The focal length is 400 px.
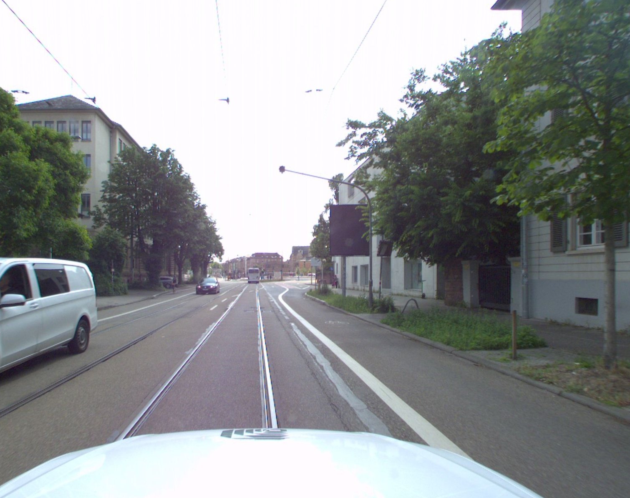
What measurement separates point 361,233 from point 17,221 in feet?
59.4

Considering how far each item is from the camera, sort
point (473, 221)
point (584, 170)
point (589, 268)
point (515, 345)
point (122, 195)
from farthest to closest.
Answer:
1. point (122, 195)
2. point (473, 221)
3. point (589, 268)
4. point (515, 345)
5. point (584, 170)

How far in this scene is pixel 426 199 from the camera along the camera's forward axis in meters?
15.3

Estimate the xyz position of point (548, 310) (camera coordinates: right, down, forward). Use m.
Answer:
(7.04, 1.96, 13.93)

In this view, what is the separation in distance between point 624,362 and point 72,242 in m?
19.2

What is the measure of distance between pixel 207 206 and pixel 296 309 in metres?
43.7

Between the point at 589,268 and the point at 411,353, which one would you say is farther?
the point at 589,268

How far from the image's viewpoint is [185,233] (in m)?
41.4

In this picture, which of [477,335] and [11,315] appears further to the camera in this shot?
[477,335]

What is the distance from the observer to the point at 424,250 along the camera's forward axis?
1950cm

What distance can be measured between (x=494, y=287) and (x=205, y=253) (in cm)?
5806

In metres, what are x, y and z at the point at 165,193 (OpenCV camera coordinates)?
(-15.92, -5.73, 41.02)

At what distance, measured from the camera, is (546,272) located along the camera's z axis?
46.3ft

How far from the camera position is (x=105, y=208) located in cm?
4095

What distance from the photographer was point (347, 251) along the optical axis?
83.1 ft

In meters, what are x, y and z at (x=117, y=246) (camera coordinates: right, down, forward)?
(-15.72, -0.26, 29.78)

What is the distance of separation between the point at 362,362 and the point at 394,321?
6.12m

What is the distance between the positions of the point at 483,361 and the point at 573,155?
362 centimetres

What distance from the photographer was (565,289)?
1316 cm

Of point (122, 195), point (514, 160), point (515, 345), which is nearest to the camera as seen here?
point (514, 160)

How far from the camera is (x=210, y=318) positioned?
1413 centimetres

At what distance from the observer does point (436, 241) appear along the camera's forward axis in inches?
623

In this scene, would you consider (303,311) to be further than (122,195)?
No
